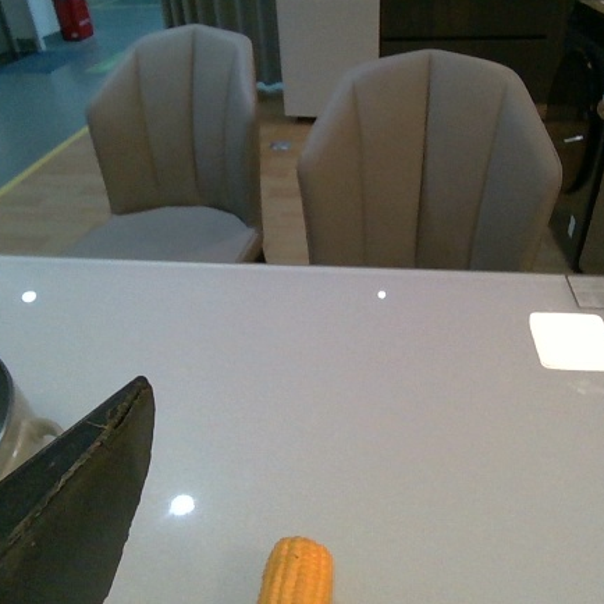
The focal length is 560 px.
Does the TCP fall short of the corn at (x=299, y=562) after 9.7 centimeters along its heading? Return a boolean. true
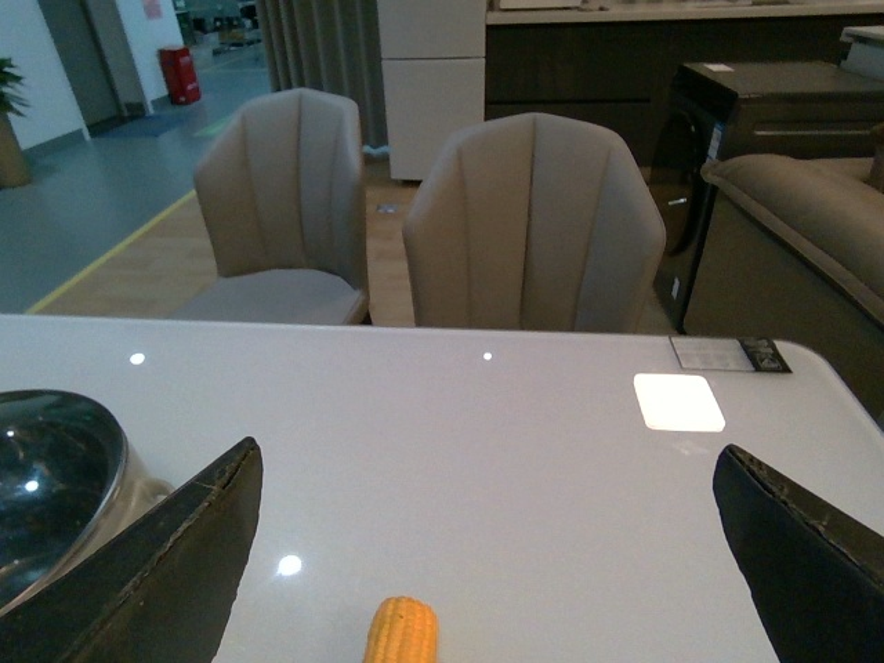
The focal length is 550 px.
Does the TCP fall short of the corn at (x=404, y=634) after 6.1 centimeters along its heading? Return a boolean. true
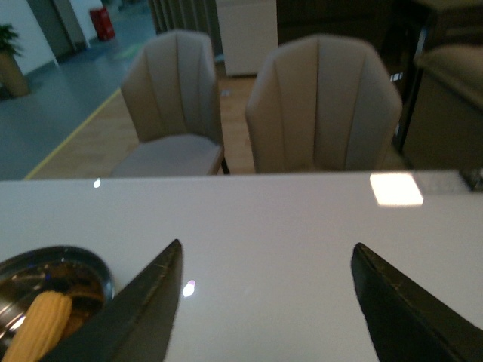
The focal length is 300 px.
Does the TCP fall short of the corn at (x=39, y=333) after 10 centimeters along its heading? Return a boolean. true
